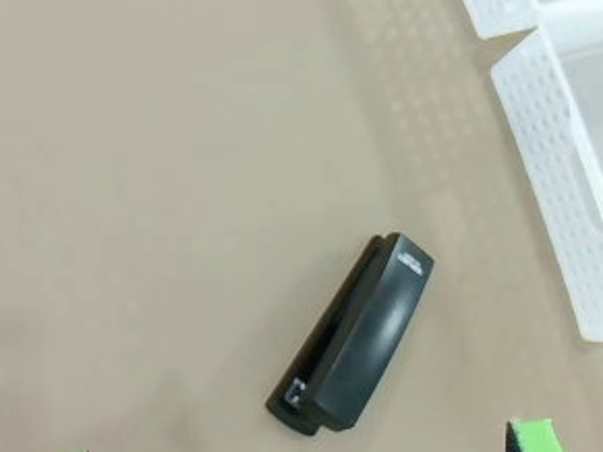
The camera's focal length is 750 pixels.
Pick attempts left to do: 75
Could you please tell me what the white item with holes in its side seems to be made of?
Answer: It seems to be made of plastic.
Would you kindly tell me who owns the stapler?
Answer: I can't tell who owns the stapler from this photo.
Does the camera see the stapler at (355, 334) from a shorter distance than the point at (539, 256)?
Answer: Yes.
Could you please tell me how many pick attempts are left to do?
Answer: 75 pick attempts
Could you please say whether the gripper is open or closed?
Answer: I can't tell for sure, because too little of the gripper is visible in the photo.
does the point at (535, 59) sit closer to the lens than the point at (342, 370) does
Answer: No.
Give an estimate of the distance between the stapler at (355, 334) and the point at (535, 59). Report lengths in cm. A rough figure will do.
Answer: Around 21 cm.
